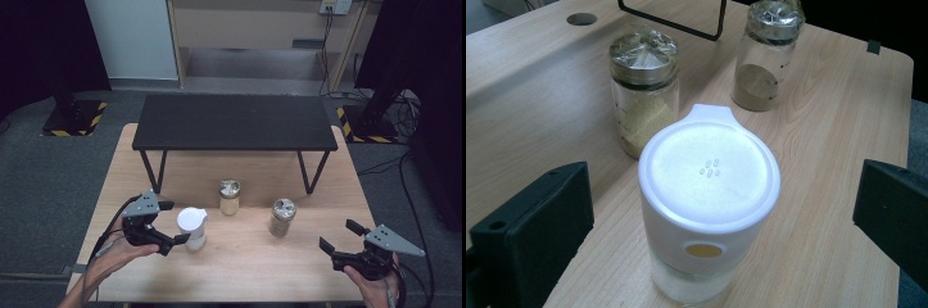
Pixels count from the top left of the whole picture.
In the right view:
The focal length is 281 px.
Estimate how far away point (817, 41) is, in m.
0.638
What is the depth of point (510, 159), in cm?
35.5
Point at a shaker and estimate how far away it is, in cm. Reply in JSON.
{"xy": [707, 212], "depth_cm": 15.2}
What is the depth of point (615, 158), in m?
0.371
